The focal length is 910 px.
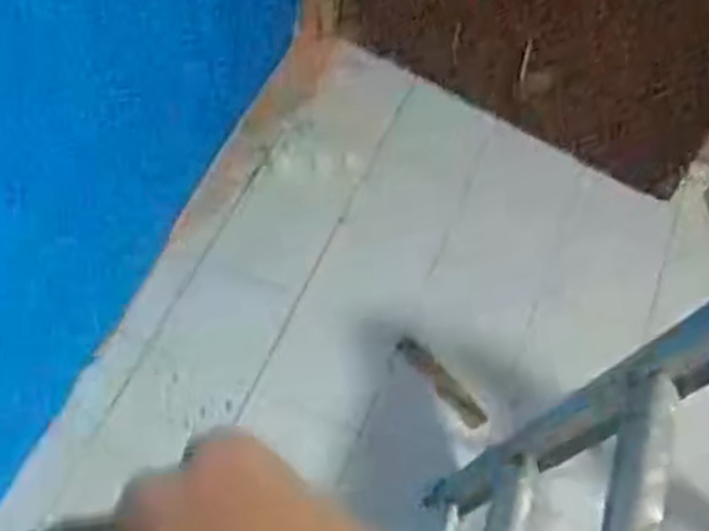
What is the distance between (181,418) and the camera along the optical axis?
1.57 meters

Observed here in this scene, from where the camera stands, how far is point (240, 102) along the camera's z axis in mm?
1904

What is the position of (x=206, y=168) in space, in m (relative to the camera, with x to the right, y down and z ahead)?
(-0.298, -0.196, 1.815)

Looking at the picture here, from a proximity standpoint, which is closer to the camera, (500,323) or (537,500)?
(537,500)

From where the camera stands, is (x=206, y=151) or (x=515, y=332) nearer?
(x=515, y=332)

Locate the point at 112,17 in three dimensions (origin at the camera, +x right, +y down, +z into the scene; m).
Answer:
(-0.365, -0.375, 1.354)

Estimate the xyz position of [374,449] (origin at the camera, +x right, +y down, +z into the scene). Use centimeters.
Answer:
(3.6, 33.4, 165.1)

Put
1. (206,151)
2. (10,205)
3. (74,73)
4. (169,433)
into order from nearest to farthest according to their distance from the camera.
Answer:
(10,205), (74,73), (169,433), (206,151)

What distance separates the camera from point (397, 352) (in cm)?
169.5

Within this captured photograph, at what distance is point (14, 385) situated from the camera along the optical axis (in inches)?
47.13

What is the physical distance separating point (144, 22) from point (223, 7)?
1.004 ft

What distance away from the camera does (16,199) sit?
1.16 meters

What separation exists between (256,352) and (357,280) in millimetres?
237

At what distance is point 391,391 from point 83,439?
0.56m

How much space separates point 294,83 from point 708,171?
36.78 inches

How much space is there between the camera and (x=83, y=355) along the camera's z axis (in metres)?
1.47

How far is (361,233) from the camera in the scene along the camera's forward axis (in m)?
1.78

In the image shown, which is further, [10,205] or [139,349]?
[139,349]

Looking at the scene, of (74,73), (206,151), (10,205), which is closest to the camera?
(10,205)

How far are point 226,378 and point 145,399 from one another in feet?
0.52

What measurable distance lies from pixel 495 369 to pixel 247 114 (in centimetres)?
74.6

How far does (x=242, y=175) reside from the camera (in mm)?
1830

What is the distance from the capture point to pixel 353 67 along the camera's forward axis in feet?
6.50
